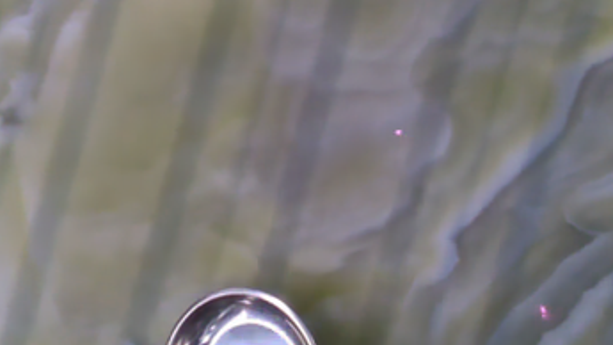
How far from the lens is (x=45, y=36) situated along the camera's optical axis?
0.927 ft

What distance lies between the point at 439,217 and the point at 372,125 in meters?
0.040

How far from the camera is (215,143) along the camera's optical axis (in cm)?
28.2

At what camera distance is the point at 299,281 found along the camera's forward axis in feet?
0.928

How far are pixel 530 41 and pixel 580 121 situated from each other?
33 millimetres

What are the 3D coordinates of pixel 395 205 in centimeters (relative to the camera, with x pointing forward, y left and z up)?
(28.0, -3.1, -1.2)

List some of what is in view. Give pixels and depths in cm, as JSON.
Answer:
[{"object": "plate", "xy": [233, 338], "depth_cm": 26.9}]

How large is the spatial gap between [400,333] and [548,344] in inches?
2.03

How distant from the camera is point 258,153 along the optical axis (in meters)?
0.282

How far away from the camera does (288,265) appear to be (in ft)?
0.928

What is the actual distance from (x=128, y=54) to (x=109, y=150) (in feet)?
0.112

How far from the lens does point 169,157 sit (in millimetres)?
283

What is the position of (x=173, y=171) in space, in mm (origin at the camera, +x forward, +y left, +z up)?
(283, 47, 0)

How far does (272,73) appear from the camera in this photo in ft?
0.919

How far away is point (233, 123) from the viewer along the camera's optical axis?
0.281 meters
